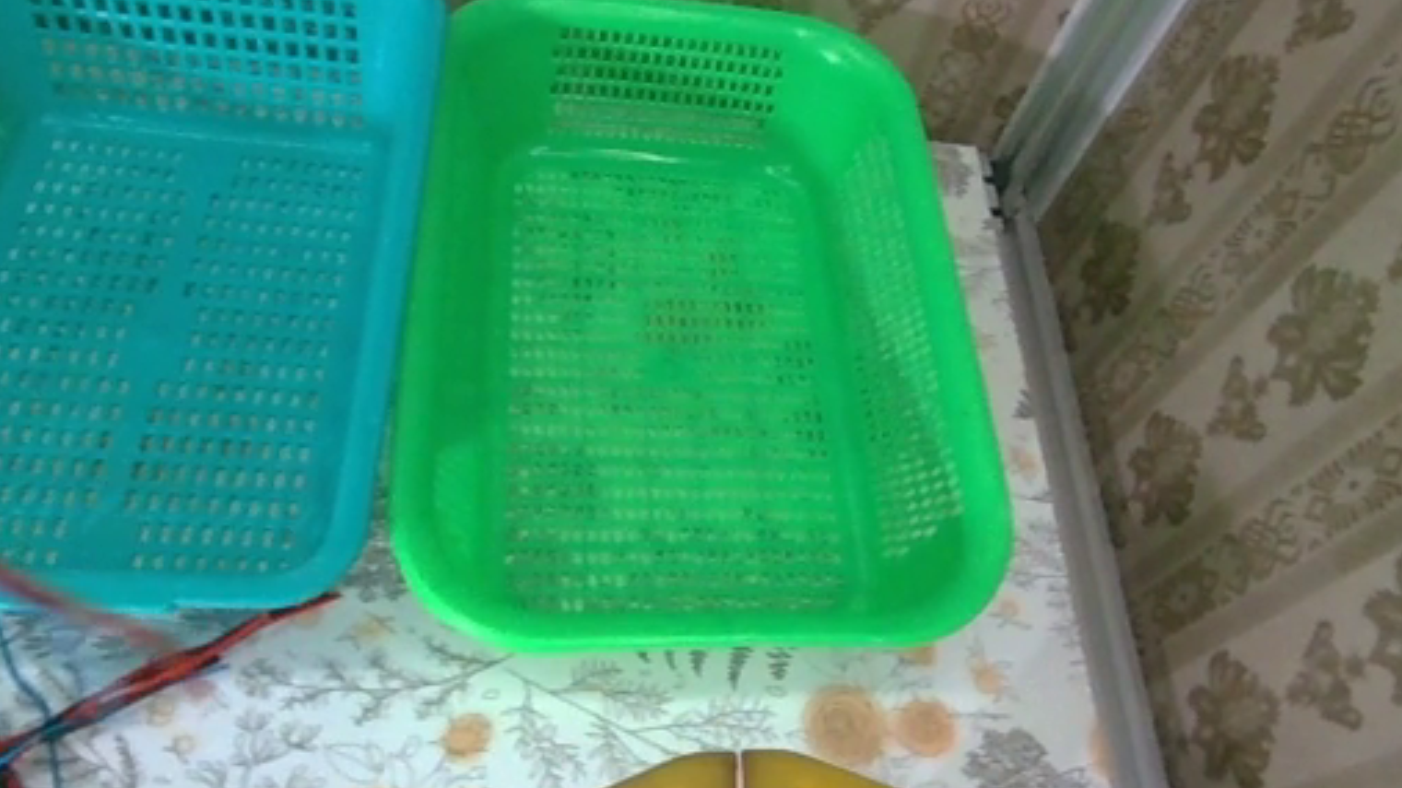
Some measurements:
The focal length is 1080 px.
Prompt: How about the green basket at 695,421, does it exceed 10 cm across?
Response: Yes

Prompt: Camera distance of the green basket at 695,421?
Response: 58 cm

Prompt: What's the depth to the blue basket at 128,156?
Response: 60 cm

